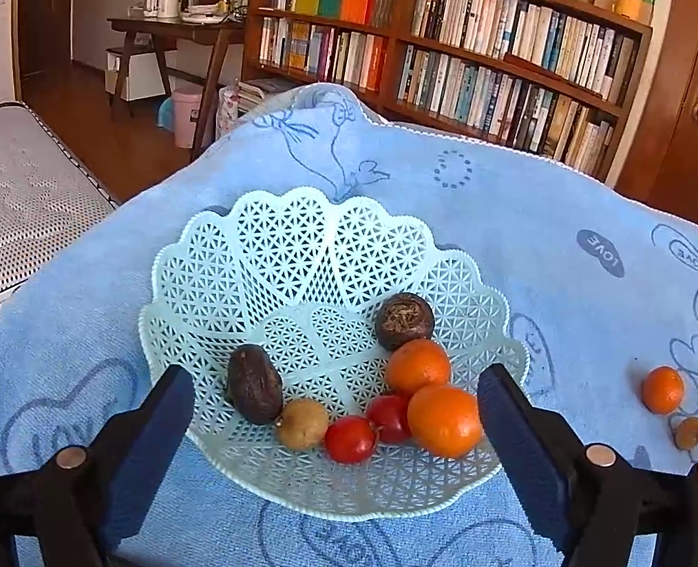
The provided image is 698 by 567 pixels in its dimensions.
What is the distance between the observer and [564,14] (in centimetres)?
95.9

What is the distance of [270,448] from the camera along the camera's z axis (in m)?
0.20

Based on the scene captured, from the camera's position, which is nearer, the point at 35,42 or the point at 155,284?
the point at 155,284

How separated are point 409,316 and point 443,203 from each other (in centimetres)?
21.4

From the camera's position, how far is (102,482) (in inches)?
2.51

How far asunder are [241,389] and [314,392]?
0.183ft

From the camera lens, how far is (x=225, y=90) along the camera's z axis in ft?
6.23

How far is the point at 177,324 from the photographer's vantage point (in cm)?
21.0

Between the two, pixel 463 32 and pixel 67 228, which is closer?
pixel 67 228

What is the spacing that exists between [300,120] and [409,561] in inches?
14.29

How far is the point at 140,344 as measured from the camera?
7.35 inches

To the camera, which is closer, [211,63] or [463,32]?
[463,32]

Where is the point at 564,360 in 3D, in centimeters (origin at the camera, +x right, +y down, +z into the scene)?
(16.8, 6.2, 29.8)

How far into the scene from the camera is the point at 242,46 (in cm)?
183.4

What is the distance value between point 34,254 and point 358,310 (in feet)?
2.82

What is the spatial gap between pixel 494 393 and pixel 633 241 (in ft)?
1.65

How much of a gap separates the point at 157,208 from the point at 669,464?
1.393 ft

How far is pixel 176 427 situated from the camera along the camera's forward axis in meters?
0.10

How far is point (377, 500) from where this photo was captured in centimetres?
17.2

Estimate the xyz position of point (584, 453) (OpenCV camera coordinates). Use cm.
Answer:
(4.9, 3.6, 7.3)

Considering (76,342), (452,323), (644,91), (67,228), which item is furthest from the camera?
(644,91)

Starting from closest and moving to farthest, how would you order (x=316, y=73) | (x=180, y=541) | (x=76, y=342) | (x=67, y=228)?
(x=180, y=541)
(x=76, y=342)
(x=67, y=228)
(x=316, y=73)

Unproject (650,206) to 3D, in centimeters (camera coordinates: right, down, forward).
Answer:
(103.4, -24.6, 116.5)
